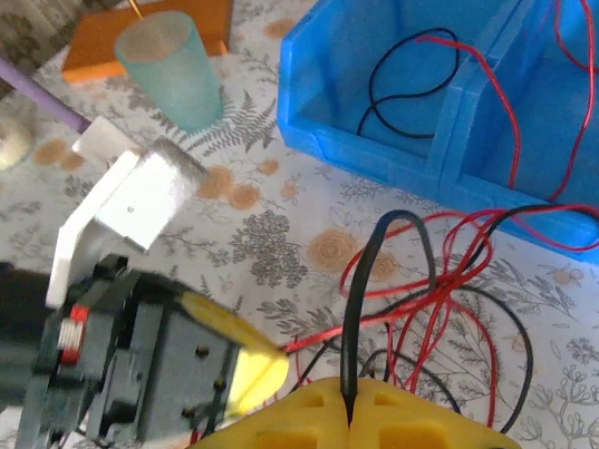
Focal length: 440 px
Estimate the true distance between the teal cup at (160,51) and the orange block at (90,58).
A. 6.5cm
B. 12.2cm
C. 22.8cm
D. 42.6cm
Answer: C.
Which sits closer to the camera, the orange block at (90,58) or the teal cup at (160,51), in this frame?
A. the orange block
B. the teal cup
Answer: B.
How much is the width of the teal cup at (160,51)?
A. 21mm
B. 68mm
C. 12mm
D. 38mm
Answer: B.
